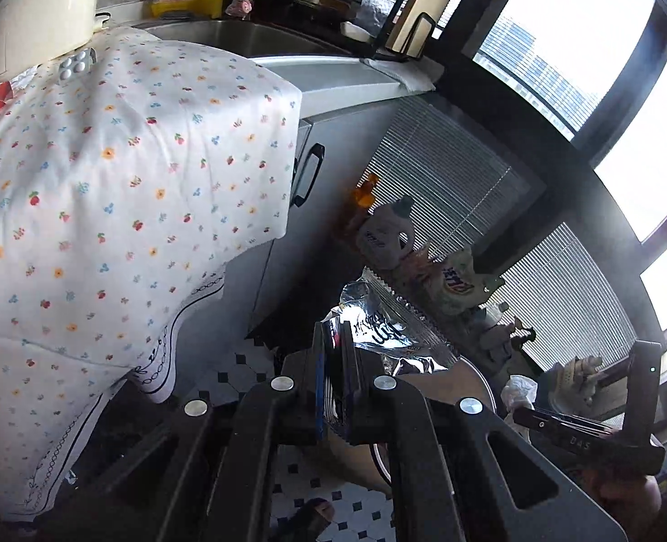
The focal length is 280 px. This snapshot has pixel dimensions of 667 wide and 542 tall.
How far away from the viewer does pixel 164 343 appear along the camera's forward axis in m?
0.27

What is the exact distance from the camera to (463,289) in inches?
29.67

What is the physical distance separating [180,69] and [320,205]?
0.43 metres

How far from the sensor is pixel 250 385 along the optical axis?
0.91 m

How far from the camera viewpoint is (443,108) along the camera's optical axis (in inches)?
23.12

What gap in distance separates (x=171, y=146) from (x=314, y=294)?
3.291 feet

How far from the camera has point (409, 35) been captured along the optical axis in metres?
0.37

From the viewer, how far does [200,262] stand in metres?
0.24

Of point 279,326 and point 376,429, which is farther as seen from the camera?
point 279,326

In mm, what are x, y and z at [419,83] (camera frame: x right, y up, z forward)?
(181, 385, 461)

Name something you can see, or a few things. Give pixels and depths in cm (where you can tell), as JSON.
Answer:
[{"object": "bench", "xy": [353, 83], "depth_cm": 29.1}, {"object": "hanging floral cloth", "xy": [103, 187], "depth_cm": 11.1}, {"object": "silver foil wrapper", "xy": [385, 327], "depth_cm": 14.7}, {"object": "blister pack", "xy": [76, 63]}, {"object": "grey cabinet", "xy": [280, 259]}, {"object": "cream appliance", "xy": [35, 10]}]

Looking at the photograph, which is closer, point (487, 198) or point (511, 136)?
point (511, 136)

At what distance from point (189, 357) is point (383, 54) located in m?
0.75

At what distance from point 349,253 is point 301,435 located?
0.84m

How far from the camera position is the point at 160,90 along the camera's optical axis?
147 mm

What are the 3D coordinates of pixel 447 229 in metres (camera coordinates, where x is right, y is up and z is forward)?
(0.350, 0.125, 0.798)

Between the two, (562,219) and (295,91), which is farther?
(562,219)

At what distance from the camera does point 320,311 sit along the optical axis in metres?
1.13
